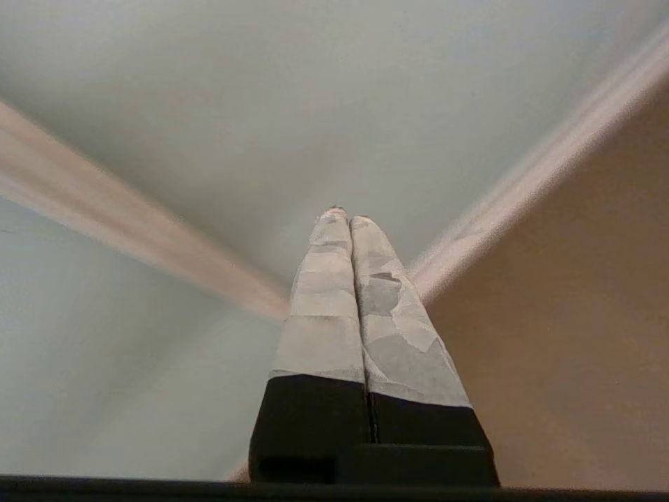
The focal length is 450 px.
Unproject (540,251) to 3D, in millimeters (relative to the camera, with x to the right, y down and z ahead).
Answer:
(420, 1, 940)

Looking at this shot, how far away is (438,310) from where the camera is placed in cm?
92.7

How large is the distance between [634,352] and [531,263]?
236 millimetres

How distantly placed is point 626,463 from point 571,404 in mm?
120

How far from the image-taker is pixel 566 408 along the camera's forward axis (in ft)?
2.733

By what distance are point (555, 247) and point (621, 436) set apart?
36.1 centimetres

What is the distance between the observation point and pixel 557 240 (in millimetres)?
943

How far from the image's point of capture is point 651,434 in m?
0.799

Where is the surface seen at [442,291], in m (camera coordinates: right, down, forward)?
(0.213, 0.082, 0.907)

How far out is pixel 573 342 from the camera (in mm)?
870

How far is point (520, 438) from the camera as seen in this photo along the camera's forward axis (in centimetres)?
82.7

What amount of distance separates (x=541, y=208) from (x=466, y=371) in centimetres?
37.6

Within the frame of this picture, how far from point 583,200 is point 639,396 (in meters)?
0.392

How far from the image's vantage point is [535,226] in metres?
0.958

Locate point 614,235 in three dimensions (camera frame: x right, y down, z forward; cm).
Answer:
(56.0, -3.1, 92.8)

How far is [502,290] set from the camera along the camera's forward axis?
92.3 cm

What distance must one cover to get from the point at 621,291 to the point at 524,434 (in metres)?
0.335

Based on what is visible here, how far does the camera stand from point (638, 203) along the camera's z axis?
93.5cm
